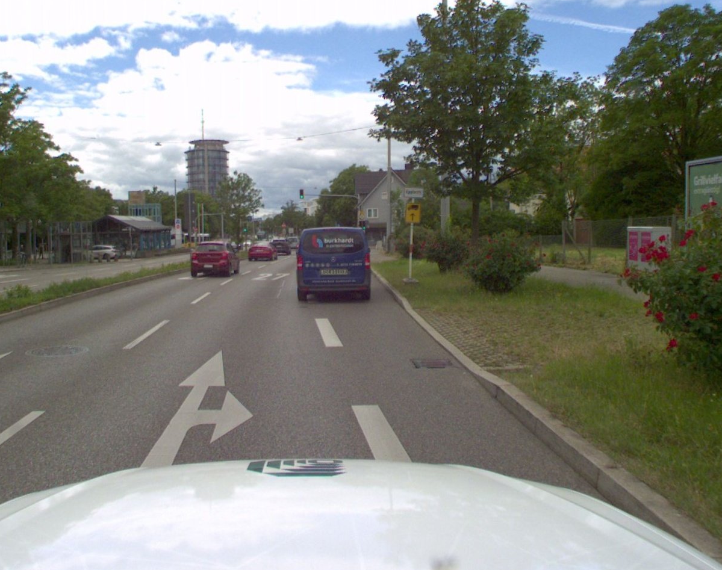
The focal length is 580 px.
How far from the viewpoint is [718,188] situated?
15.5m

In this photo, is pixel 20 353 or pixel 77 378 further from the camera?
pixel 20 353

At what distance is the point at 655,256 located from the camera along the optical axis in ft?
17.6

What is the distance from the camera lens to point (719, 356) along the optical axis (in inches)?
226

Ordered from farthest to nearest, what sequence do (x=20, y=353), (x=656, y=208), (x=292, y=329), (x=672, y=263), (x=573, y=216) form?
(x=573, y=216), (x=656, y=208), (x=292, y=329), (x=20, y=353), (x=672, y=263)

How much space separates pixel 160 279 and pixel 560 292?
14891mm

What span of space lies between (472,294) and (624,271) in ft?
26.9

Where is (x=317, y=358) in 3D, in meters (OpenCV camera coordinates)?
(-0.62, 0.92, 7.65)

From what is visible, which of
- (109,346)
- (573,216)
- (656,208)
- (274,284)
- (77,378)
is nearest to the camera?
(77,378)

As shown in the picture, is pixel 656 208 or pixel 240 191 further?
pixel 240 191

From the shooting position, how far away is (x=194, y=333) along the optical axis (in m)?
9.51

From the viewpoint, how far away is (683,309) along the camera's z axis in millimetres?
5478

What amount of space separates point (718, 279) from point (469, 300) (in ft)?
26.2

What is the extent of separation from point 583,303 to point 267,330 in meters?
6.66

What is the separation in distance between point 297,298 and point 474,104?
285 inches

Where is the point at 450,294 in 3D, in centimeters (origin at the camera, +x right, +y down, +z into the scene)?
(202, 18, 1435)

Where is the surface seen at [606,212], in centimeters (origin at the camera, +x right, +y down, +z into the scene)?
(1722, -526, 4423)

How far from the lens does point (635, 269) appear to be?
18.3ft

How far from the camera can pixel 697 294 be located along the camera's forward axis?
5.54m

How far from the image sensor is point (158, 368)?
6902 mm

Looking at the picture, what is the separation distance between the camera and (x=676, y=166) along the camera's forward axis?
41.5 metres

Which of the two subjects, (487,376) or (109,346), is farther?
(109,346)

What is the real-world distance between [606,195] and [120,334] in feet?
138
